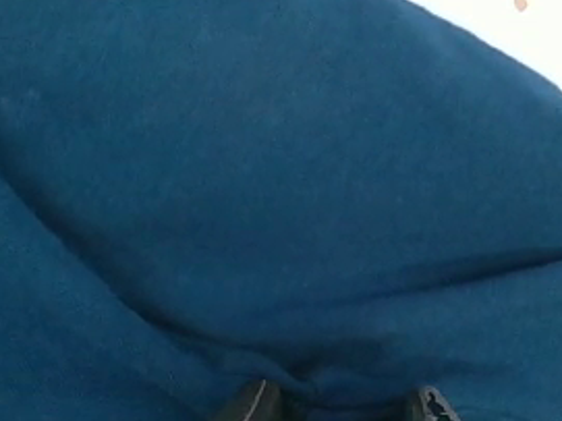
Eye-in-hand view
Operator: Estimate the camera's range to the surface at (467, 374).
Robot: 150 mm
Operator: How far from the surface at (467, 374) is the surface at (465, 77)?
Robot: 55 mm
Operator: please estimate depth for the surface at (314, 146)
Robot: 141 mm
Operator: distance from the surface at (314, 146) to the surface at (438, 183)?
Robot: 23 mm
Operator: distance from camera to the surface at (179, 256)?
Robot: 146 mm
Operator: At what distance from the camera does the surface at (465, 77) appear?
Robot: 143 mm
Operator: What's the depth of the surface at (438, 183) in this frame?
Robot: 143 mm
